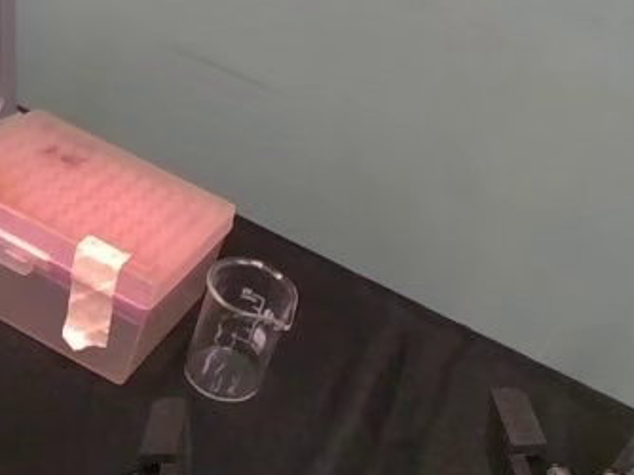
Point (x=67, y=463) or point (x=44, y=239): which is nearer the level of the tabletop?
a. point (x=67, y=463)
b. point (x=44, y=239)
a

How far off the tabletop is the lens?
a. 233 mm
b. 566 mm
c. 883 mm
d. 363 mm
a

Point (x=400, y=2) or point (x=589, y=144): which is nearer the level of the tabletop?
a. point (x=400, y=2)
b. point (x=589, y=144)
b

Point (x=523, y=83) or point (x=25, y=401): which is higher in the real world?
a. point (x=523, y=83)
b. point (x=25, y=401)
a

